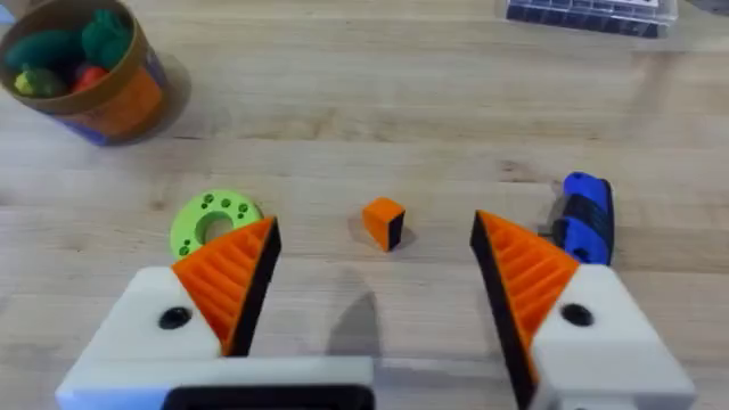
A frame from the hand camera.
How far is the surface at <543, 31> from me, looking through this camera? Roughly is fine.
21 inches
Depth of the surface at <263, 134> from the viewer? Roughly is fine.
19 inches
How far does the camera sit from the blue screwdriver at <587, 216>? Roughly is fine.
15 inches
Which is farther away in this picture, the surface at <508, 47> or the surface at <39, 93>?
the surface at <508, 47>
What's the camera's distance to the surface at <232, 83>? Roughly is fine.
20 inches
